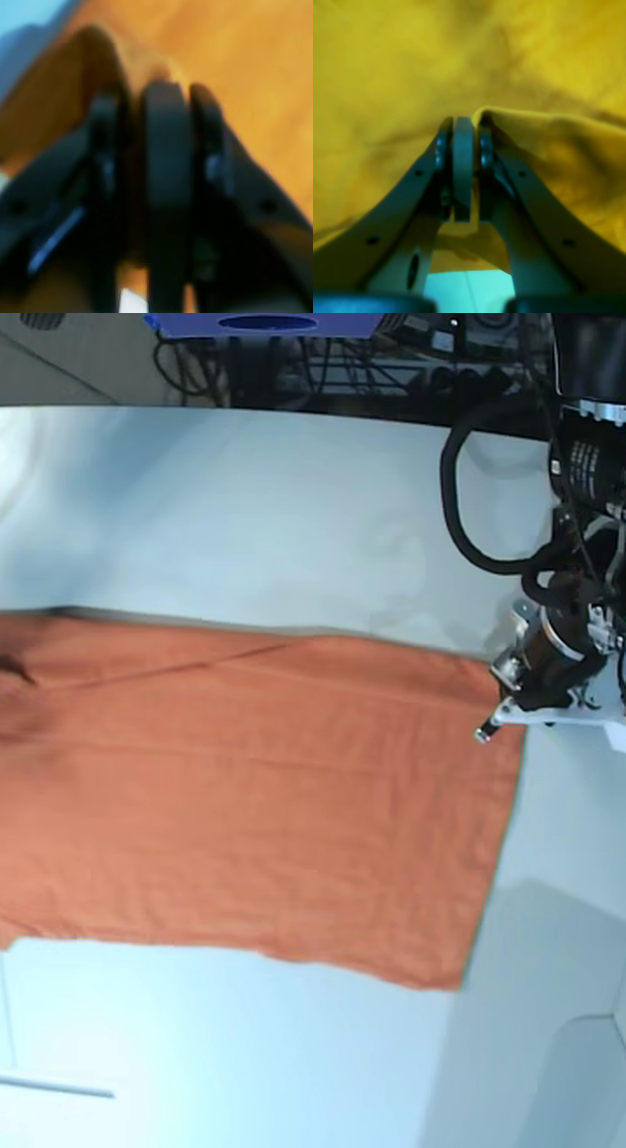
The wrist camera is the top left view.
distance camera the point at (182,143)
10.0 centimetres.

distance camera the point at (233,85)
16.7 centimetres.

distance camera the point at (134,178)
10.5 centimetres.

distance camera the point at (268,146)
17.3 centimetres.

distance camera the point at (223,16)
16.4 centimetres.

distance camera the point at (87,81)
13.7 centimetres.

